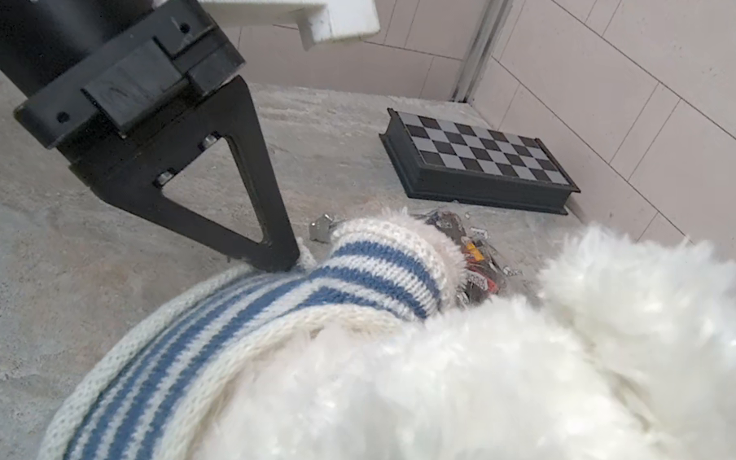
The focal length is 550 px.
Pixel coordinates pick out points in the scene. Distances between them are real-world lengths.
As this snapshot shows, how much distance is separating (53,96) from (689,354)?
190 millimetres

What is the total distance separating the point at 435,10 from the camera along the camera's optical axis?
0.848 metres

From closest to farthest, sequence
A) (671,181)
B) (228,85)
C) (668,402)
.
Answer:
(668,402) → (228,85) → (671,181)

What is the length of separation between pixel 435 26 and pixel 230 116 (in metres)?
0.701

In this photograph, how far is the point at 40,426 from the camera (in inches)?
13.57

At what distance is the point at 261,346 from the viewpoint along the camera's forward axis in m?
0.139

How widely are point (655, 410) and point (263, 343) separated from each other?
9.0 centimetres

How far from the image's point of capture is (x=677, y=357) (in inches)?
3.43

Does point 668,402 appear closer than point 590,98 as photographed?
Yes

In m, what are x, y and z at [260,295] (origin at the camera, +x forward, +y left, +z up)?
(0.157, 0.028, -0.017)

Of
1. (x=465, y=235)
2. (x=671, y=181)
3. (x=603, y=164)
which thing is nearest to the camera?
(x=465, y=235)

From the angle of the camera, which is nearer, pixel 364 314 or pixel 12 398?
pixel 364 314

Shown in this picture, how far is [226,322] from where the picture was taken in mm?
149

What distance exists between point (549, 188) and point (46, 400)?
0.556 metres

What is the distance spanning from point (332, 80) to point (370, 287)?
0.732m

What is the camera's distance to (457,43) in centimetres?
89.7

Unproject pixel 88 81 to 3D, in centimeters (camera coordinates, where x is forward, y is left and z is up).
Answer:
(19.2, 8.5, 4.3)

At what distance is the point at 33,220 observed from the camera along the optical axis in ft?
1.508

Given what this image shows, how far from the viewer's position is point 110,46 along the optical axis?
0.193 metres

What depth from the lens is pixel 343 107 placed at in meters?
0.749

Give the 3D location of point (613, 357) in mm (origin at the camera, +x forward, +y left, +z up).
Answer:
(95, -45, -22)

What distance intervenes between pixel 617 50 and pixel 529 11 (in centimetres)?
17.8
